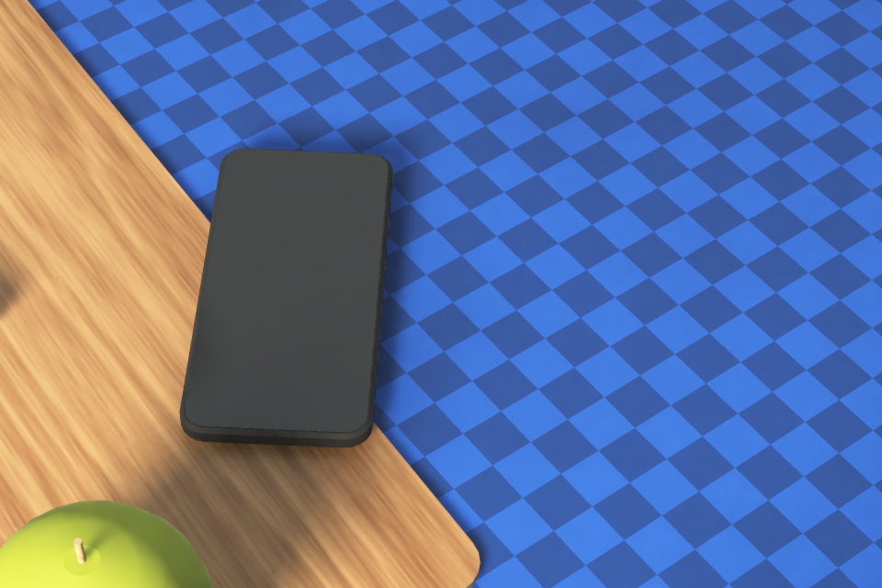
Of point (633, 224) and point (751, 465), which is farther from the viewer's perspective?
point (633, 224)

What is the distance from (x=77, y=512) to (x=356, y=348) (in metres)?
0.150

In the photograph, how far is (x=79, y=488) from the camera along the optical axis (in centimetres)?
67.1

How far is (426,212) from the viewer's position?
764 millimetres

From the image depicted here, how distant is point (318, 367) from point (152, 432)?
0.065 metres

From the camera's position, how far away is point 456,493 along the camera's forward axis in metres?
0.675

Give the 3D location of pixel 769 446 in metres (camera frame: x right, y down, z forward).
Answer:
(0.120, 0.056, 0.691)

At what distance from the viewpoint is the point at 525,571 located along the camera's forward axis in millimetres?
654

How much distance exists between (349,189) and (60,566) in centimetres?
23.9

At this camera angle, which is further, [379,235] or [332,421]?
[379,235]

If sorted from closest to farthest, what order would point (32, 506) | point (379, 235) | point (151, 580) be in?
point (151, 580), point (32, 506), point (379, 235)

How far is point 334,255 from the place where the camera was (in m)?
0.734

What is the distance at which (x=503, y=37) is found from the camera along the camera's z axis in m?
0.835

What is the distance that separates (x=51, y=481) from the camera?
672 mm

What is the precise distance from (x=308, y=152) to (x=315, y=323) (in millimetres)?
91

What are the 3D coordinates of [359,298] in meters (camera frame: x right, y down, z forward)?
(-0.031, 0.002, 0.720)

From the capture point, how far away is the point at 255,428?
67.9 cm

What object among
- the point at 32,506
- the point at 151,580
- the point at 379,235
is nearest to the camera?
the point at 151,580

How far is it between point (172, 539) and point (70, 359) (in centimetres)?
14.3

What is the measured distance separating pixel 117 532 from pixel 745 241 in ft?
0.982

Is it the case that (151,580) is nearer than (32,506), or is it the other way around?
(151,580)

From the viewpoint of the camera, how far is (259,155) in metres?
0.769

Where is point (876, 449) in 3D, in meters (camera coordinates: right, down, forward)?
(0.159, 0.057, 0.691)
